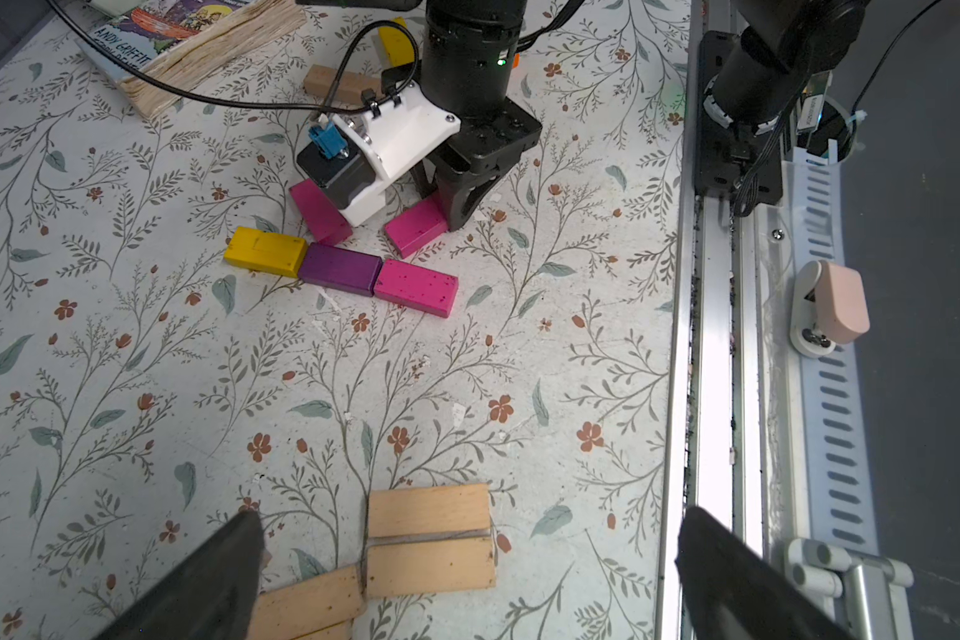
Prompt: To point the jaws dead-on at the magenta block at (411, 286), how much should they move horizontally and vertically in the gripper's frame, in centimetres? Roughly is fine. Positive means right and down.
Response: (-4, 5)

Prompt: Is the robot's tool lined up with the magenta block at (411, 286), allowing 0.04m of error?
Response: no

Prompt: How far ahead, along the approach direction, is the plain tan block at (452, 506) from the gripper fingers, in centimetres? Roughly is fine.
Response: 11

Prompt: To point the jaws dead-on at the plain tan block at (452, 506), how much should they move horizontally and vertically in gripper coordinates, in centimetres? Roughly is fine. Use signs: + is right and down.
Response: (-1, 14)

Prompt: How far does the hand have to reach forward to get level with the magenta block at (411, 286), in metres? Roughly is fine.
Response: 0.22

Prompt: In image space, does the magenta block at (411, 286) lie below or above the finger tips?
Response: above

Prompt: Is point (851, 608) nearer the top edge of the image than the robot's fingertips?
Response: no

